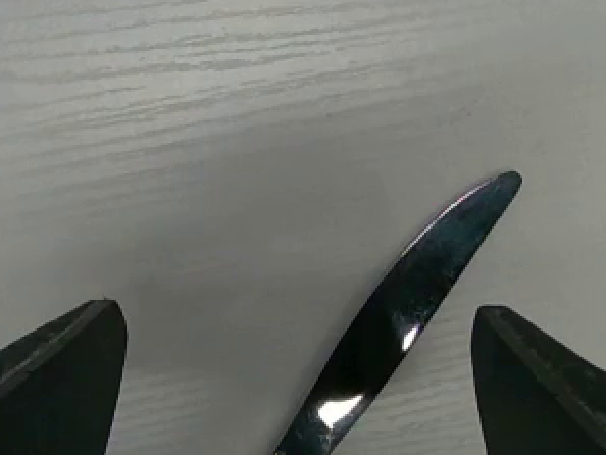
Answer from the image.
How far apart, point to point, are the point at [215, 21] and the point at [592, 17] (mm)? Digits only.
91
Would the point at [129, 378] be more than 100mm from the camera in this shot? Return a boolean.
true
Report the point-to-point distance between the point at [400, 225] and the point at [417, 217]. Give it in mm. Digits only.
4
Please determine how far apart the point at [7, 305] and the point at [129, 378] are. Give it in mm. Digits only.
34
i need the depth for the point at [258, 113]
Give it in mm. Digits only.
190
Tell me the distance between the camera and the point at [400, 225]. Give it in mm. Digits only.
195
